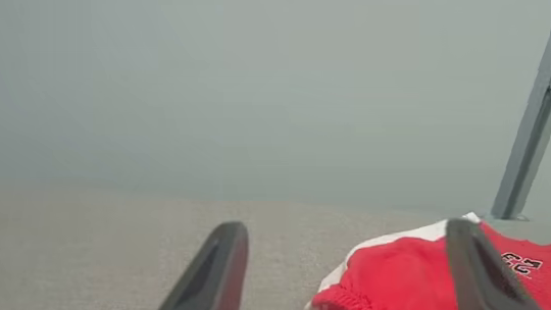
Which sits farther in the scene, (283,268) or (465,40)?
(465,40)

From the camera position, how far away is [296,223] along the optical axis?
473 millimetres

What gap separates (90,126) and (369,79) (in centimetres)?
41.5

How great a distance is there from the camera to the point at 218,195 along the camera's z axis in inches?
32.41

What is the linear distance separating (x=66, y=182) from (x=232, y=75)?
0.972ft

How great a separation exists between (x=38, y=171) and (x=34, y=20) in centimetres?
21.4

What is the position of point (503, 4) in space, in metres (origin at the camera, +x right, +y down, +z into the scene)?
(0.344, -0.231, 0.741)

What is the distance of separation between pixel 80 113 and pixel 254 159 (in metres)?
0.25

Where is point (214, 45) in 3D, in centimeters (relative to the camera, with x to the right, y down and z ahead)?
(-8.3, -15.4, 74.4)

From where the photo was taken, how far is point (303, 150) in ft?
2.65

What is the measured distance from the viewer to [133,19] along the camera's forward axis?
0.73m

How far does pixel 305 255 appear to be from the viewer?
41.2 cm

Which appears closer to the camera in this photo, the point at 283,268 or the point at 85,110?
the point at 283,268

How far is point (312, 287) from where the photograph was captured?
14.45 inches

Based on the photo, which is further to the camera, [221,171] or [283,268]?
[221,171]

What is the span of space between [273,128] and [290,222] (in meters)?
0.34

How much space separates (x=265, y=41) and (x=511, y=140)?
444mm

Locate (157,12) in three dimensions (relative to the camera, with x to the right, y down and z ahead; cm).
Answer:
(-15.6, -19.1, 72.6)

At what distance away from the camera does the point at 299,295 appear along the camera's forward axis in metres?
0.35

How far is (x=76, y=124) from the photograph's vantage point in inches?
30.46

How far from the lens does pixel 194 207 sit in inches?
19.01
